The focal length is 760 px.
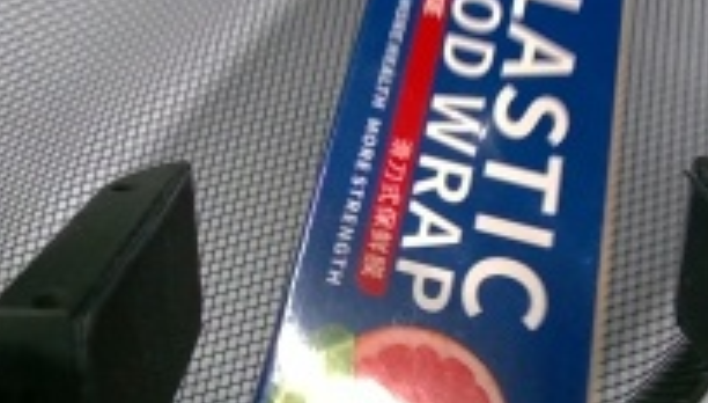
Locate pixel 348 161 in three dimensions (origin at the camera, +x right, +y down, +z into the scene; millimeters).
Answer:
(-1, -7, 136)

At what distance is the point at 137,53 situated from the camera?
0.27 m

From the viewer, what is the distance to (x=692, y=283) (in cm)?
10.0

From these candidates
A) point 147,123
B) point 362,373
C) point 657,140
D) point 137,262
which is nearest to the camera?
point 137,262

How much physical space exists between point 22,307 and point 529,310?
8.1 cm

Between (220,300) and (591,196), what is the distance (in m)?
0.14

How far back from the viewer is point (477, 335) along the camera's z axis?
124 millimetres

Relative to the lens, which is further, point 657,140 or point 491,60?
point 657,140

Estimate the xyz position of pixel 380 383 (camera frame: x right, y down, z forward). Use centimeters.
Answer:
(0.4, 2.9, 12.2)

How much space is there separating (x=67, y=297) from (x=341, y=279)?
2.45 inches

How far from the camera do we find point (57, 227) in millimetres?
256

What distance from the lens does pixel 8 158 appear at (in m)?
0.27

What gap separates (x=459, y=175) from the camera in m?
0.13

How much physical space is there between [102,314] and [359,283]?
0.200 feet

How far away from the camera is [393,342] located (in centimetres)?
12.5

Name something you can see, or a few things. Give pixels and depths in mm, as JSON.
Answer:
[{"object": "box", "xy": [477, 171], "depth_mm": 134}]

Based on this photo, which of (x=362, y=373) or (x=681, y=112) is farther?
(x=681, y=112)

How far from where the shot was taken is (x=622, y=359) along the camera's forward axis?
0.702 feet
